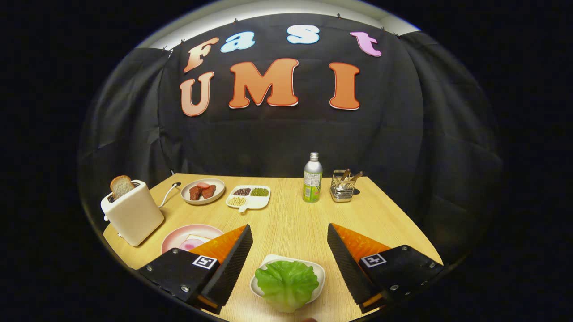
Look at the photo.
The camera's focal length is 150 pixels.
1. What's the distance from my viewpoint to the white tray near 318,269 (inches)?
Looks like 9.2 inches.
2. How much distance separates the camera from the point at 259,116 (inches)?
That's 27.8 inches.
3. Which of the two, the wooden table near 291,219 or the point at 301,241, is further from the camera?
the wooden table near 291,219
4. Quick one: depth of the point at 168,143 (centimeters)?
The camera is 86.4 centimeters from the point at 168,143.
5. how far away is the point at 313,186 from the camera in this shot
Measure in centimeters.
Depth: 47.3 centimeters.
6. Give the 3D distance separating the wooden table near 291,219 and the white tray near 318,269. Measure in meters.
Close to 0.208 meters.
